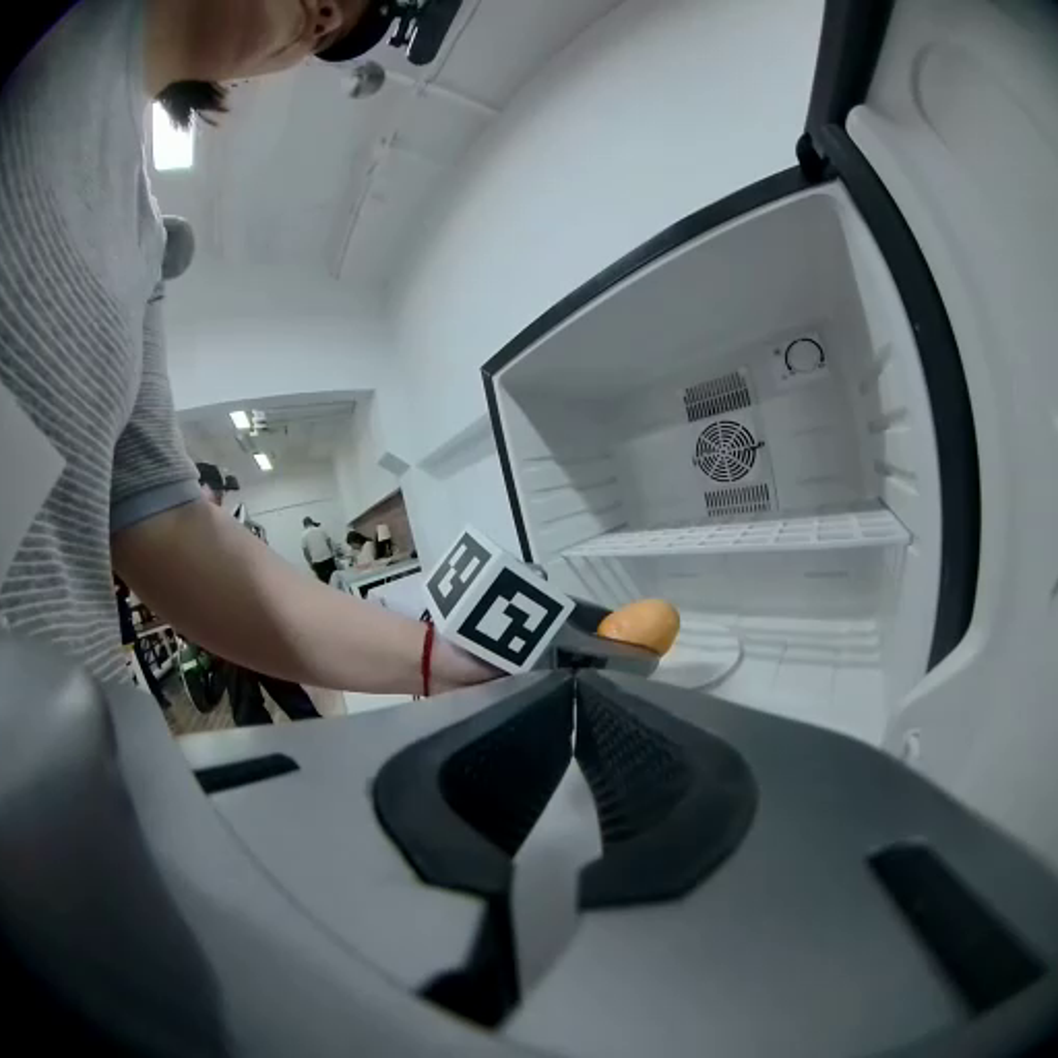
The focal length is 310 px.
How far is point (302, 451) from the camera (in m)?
3.817
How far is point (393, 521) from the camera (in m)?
3.143
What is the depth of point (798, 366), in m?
0.298
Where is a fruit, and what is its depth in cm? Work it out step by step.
Position in the image: (639, 627)
Endpoints: (611, 612), (678, 633)
Size in pixels = √((678 − 611)² + (633 − 612)²) = 70 px
Actual size ≈ 6.8 cm
Depth = focal length × actual size ÷ size in pixels = 310 × 6.8 ÷ 70 = 30.1 cm
